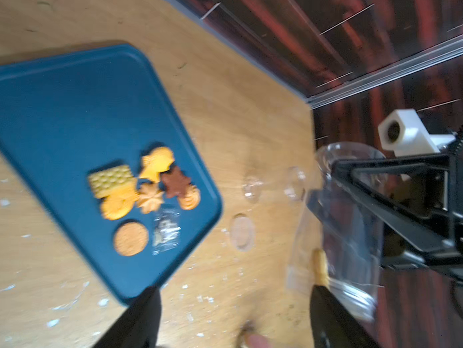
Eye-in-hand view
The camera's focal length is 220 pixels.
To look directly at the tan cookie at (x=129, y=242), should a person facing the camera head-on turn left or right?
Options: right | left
right
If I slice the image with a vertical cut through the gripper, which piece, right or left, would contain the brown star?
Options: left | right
left
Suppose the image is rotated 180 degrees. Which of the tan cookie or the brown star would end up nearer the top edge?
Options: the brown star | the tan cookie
the tan cookie
